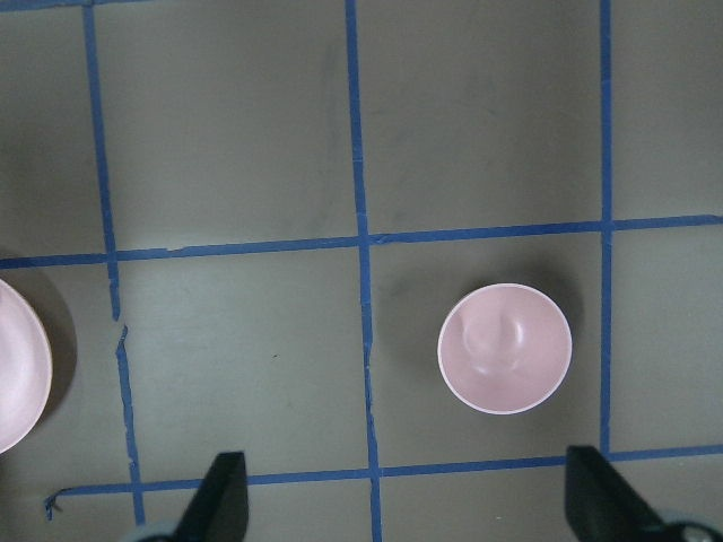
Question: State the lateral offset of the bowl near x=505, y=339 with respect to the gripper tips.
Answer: 126 mm to the right

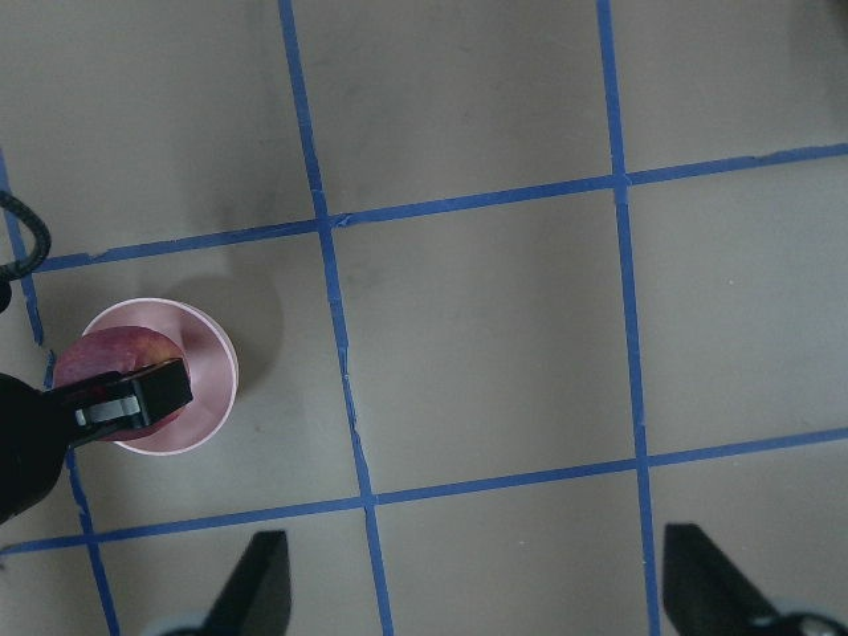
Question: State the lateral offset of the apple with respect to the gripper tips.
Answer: 187 mm to the left

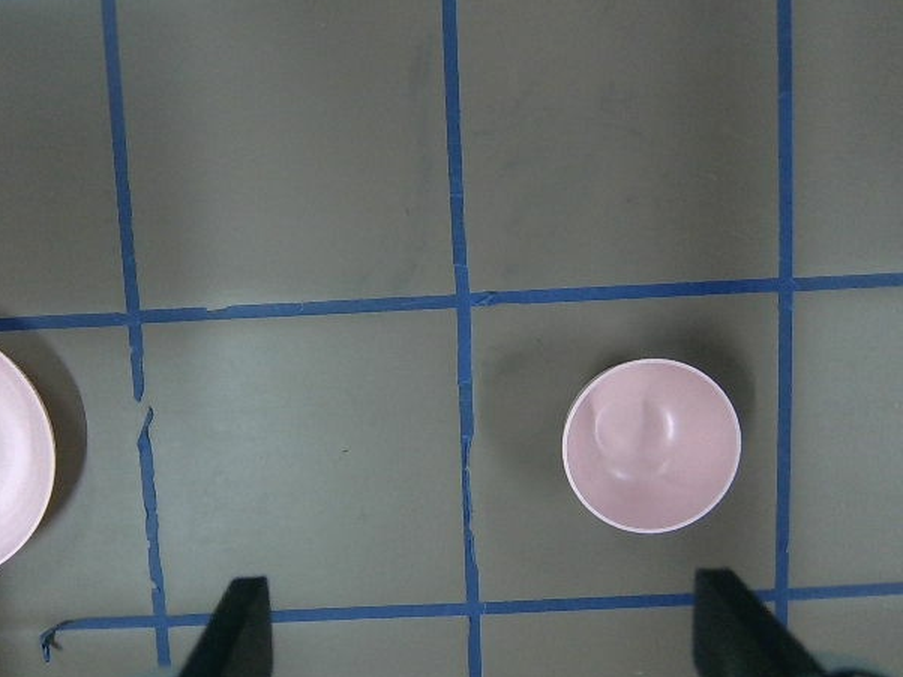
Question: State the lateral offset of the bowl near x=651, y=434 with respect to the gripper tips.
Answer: 155 mm to the right

